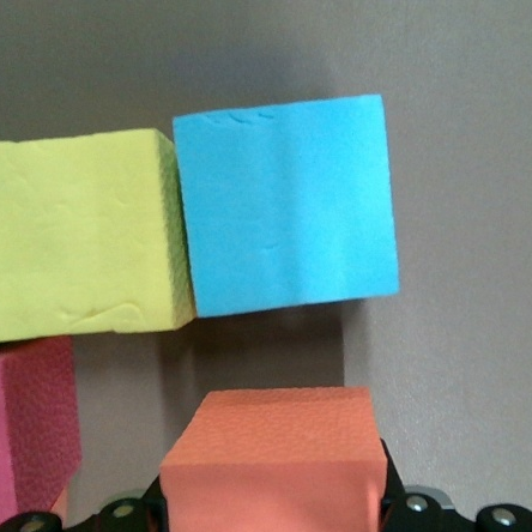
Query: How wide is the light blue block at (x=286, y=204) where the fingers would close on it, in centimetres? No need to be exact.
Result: I'd put it at 6 cm.
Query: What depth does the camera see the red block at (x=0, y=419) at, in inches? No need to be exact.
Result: The depth is 5 in.
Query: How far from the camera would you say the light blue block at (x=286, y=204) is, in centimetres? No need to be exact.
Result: It's about 14 cm away.
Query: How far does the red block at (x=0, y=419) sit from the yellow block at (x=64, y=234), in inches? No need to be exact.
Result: approx 2 in
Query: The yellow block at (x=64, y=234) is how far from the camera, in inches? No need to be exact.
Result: I'd estimate 5 in.
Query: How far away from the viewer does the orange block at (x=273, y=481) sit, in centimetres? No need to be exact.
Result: Roughly 12 cm from the viewpoint.
